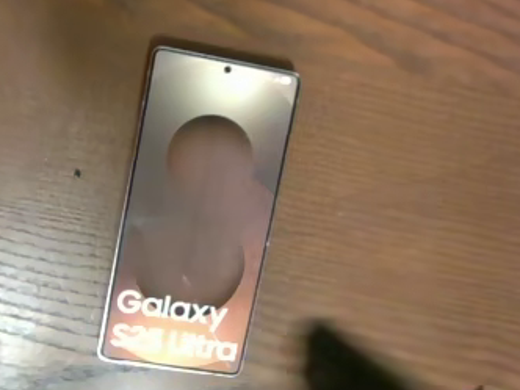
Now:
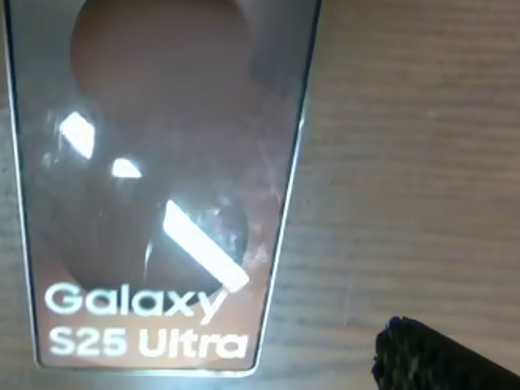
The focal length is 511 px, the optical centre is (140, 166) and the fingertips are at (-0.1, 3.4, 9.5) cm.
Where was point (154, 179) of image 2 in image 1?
[196, 229]
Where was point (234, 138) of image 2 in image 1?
[241, 209]
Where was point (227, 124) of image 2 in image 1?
[239, 201]
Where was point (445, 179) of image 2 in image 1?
[349, 254]
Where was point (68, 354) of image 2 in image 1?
[122, 346]
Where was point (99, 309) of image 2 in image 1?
[149, 312]
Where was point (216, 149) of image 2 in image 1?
[231, 214]
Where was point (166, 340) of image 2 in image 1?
[187, 341]
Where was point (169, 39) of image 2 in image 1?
[215, 153]
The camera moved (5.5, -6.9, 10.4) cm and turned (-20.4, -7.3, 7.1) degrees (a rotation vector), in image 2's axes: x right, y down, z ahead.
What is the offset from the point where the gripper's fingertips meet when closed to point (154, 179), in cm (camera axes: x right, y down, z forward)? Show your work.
In image 1: (196, 229)
Lens distortion: small
Without the rotation = (196, 229) rotated by (20.4, 7.3, -7.1) degrees = (262, 32)
Shift in y = 32 - 179 = -147 px
Pixels from centre = 32 - 166 = -134 px
Depth = (focal length * move down - pixels from centre * move ahead) / shift = (511 * (-6.9) - (-134) * 10.4) / (-147) = (-3525.9 - (-1393.6)) / (-147) = -2132.3 / (-147) = 14.5 cm
Right of the camera = (x - centre x) * depth / focal length = (154 - 140) * 14.5 / 511 = 0.4 cm
Down from the camera = (y - centre y) * depth / focal length = (179 - 166) * 14.5 / 511 = 0.4 cm
Offset = (right, down, depth) - fingertips = (0.4, 0.4, 14.5) - (-0.1, 3.4, 9.5) = (0.5, -3.0, 5.0) cm
If I closed now, would that point be between the fingertips? no
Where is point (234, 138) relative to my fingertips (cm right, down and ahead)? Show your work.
In image 1: (241, 209)
Lens distortion: small
Without the rotation = (241, 209) rotated by (20.4, 7.3, -7.1) degrees = (310, 3)
Shift in y = 3 - 138 = -135 px
Pixels from centre = 3 - 166 = -163 px
Depth = (focal length * move down - pixels from centre * move ahead) / shift = (511 * (-6.9) - (-163) * 10.4) / (-135) = (-3525.9 - (-1695.2)) / (-135) = -1830.7 / (-135) = 13.6 cm
Right of the camera = (x - centre x) * depth / focal length = (234 - 140) * 13.6 / 511 = 2.5 cm
Down from the camera = (y - centre y) * depth / focal length = (138 - 166) * 13.6 / 511 = -0.7 cm
Offset = (right, down, depth) - fingertips = (2.5, -0.7, 13.6) - (-0.1, 3.4, 9.5) = (2.6, -4.1, 4.1) cm
If I closed now, would that point be between the fingertips? no
